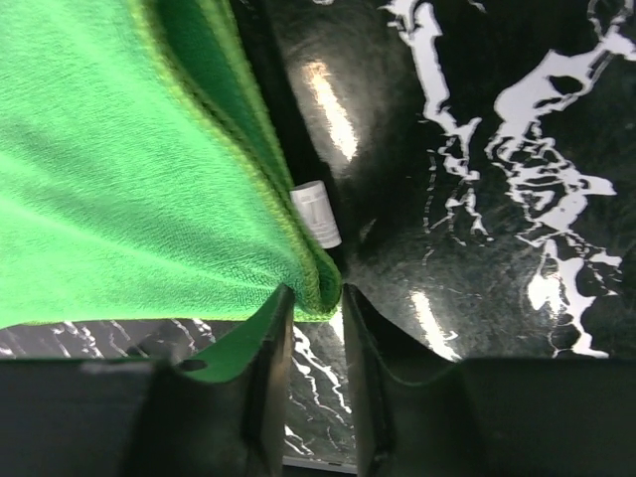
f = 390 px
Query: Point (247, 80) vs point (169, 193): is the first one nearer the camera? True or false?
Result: True.
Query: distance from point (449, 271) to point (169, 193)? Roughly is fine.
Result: 11cm.
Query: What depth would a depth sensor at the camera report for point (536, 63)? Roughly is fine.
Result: 9cm.
